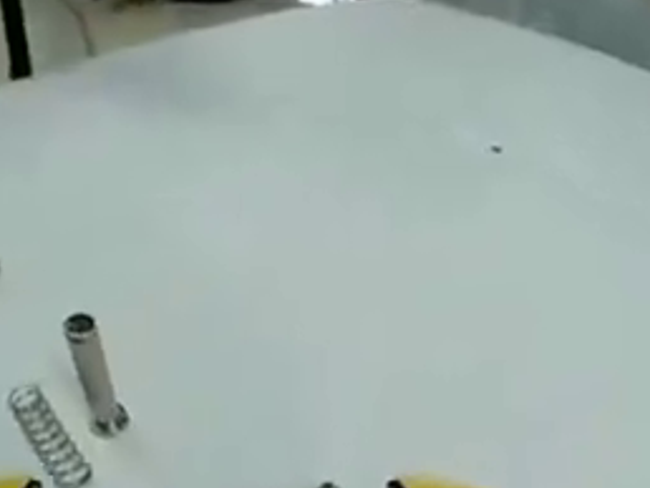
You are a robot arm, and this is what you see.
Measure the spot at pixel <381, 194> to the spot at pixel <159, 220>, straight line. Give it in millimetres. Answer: Best guess: 148 mm.
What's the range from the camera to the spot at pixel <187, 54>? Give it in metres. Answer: That's 0.627 m.
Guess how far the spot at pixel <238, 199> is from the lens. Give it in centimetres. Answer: The depth is 34.2 cm.
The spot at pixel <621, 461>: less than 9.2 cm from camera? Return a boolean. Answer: False
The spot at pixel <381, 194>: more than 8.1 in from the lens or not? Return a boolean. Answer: True
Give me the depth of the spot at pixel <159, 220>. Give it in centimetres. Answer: Close to 31.7 cm.
